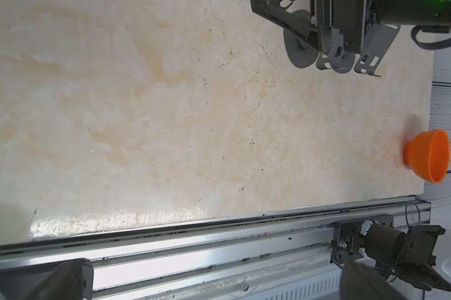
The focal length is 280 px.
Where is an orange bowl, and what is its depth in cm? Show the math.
Position in the image: (428, 152)
Edge pixels: (404, 156), (450, 156)
Apparent size = 450 - 404 = 46 px
Real size ≈ 9.8 cm
Distance = focal length * real size / apparent size = 280 * 9.8 / 46 = 59.7 cm
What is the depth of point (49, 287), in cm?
7.9
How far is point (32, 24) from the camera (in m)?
0.25
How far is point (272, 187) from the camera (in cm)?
41.1
